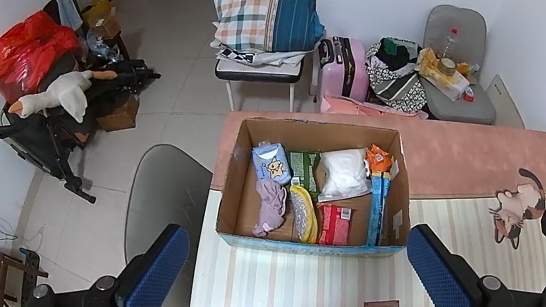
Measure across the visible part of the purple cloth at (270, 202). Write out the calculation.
True span ≈ 10.6 cm
Endpoints: (268, 232), (272, 180)
Span in pixels = √((272 − 268)² + (232 − 180)²) = 52 px
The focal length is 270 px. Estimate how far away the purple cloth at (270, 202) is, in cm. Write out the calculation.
Distance from the camera = focal length × true span ÷ span in pixels = 270 × 10.6 ÷ 52 = 55.0 cm
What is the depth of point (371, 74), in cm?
120.4
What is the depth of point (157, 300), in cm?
7.5
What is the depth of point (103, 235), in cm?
119.4
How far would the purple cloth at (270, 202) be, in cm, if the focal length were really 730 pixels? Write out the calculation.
Distance from the camera = focal length × true span ÷ span in pixels = 730 × 10.6 ÷ 52 = 148.8 cm
